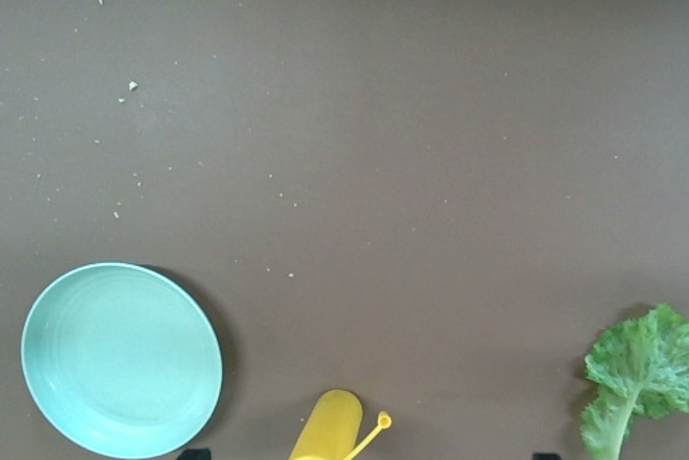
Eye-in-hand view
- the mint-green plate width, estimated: 19.7 centimeters.
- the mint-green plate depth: 54.3 centimeters.
